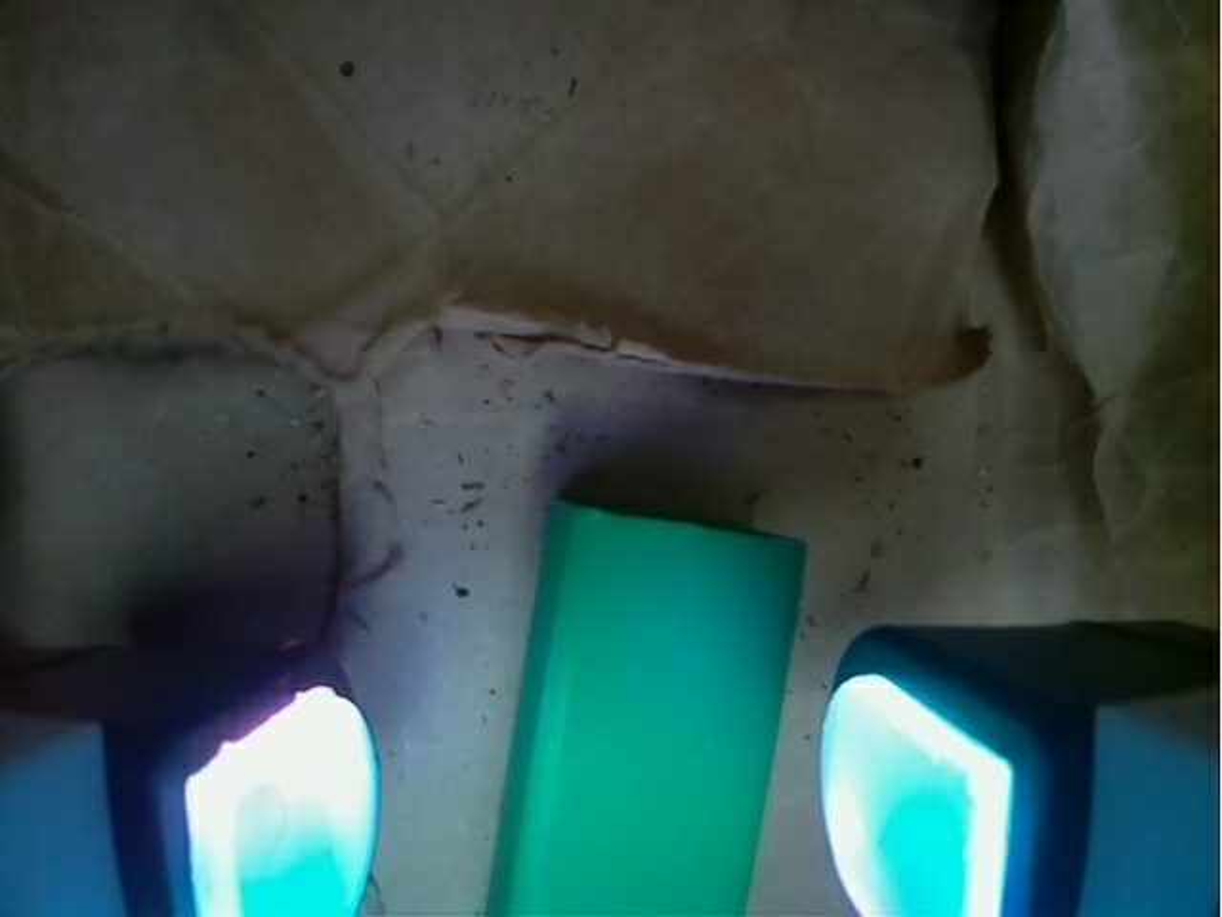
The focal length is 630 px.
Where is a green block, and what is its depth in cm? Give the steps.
Pixel: (659, 648)
Edge pixels: (520, 706), (773, 746)
Span in pixels = √((773 − 520)² + (746 − 706)²) = 256 px
Actual span ≈ 2.9 cm
Depth = focal length × actual span / span in pixels = 630 × 2.9 / 256 = 7.1 cm
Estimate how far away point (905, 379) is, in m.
0.079
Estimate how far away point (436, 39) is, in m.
0.071
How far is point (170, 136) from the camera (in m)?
0.061
